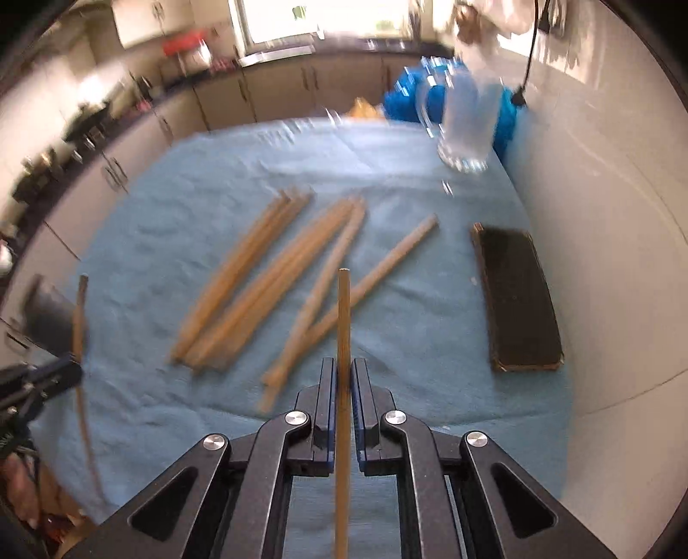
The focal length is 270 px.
Is point (364, 421) less than 0.2 metres from the camera? Reply YES or NO.
YES
How far is point (208, 180) to point (381, 159)? Answer in a sentence.
My estimate is 0.280 metres.
Are the camera and point (467, 206) less than 0.5 metres apart? Reply YES or NO.
YES
Give the 3D distance separating point (207, 100) and point (410, 459). Answer in a sentence.
They're about 1.831 metres apart.
I'd like to know which is nearer the camera: point (208, 180) or point (188, 226). Answer in a sentence.
Point (188, 226) is nearer.
Work out how far point (207, 100) is from the camera's viewpoint. Tell me briefly.
1.123 metres from the camera.
What depth would a depth sensor at the camera report for point (410, 459)? Tell me briefly.
Roughly 0.060 metres.
From where this photo was taken, how far away is point (381, 159)? Tell me briefly.
Approximately 0.355 metres.
